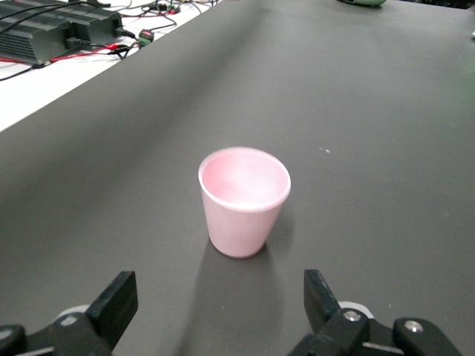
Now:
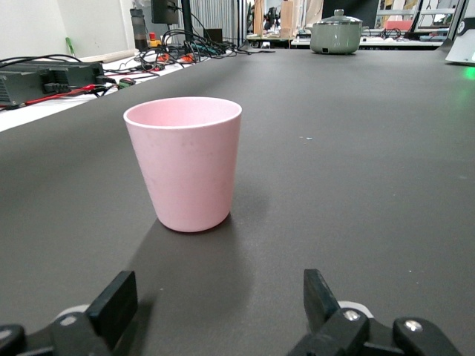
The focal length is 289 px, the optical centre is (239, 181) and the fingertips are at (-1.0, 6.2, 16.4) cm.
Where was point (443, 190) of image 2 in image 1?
[429, 228]
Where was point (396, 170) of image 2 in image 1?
[397, 201]
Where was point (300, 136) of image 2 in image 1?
[319, 146]
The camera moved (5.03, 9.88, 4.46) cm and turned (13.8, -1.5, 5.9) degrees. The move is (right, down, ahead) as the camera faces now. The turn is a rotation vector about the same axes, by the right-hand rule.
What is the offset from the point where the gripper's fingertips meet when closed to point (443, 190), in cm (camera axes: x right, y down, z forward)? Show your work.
Match in image 1: (429, 228)
Lens distortion: small
With the camera's turn undone = (429, 228) rotated by (-13.8, 1.5, -5.9) degrees = (461, 283)
Disparity in y = 283 − 190 = 93 px
Pixels from centre = 283 − 181 = 102 px
Depth = (focal length × move down − pixels from centre × move ahead) / disparity = (289 × 9.88 − 102 × 4.46) / 93 = (2855.32 − 454.92) / 93 = 2400.4 / 93 = 25.8 cm
Right of the camera ≈ 18.4 cm
Down from the camera ≈ 0.8 cm
From the fingertips = (right, down, depth) − fingertips = (18.4, 0.8, 25.8) − (-1.0, 6.2, 16.4) = (19.4, -5.4, 9.4) cm
Would closing now pinch that exact spot? no
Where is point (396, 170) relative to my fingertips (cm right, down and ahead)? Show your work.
Match in image 1: (397, 201)
Lens distortion: small
With the camera's turn undone = (397, 201) rotated by (-13.8, 1.5, -5.9) degrees = (419, 256)
Disparity in y = 256 − 170 = 86 px
Pixels from centre = 256 − 181 = 75 px
Depth = (focal length × move down − pixels from centre × move ahead) / disparity = (289 × 9.88 − 75 × 4.46) / 86 = (2855.32 − 334.5) / 86 = 2520.82 / 86 = 29.3 cm
Right of the camera = (x − centre x) × depth / focal length = (396 − 239) × 29.3 / 289 = 15.9 cm
Down from the camera = (y − centre y) × depth / focal length = (170 − 181) × 29.3 / 289 = -1.1 cm
From the fingertips = (right, down, depth) − fingertips = (15.9, -1.1, 29.3) − (-1.0, 6.2, 16.4) = (16.9, -7.3, 12.9) cm
Would closing now pinch that exact spot? no
